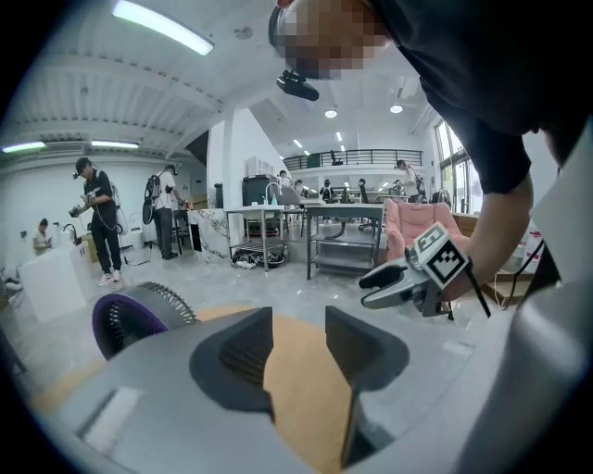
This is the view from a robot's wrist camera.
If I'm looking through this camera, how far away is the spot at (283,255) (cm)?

184

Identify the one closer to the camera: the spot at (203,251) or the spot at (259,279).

spot at (259,279)

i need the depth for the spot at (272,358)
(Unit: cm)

22

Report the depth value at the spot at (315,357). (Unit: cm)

22

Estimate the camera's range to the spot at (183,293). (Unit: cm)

105

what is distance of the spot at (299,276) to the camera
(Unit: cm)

135

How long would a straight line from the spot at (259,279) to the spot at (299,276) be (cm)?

39

